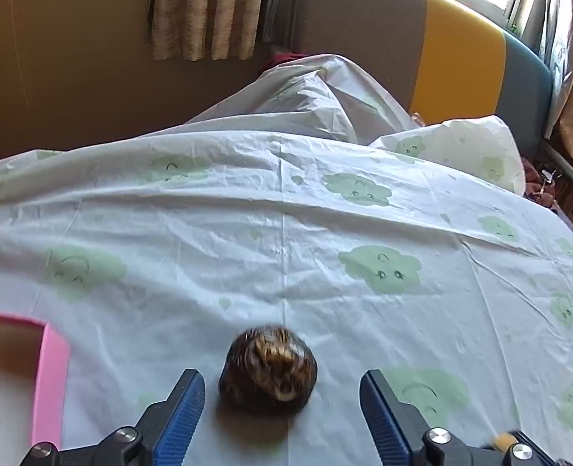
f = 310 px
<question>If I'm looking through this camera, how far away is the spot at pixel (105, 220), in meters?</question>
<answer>Roughly 0.204 m from the viewpoint.</answer>
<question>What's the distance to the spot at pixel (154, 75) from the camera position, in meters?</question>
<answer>It's about 0.921 m away.</answer>
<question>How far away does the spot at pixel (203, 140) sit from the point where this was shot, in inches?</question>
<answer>The spot at pixel (203, 140) sits about 11.1 in away.</answer>
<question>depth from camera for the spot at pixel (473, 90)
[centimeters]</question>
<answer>Close to 84.9 cm.</answer>
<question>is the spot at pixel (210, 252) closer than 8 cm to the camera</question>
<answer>no</answer>
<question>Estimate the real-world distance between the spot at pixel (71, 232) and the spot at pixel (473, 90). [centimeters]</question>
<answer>They're about 116.6 cm apart.</answer>
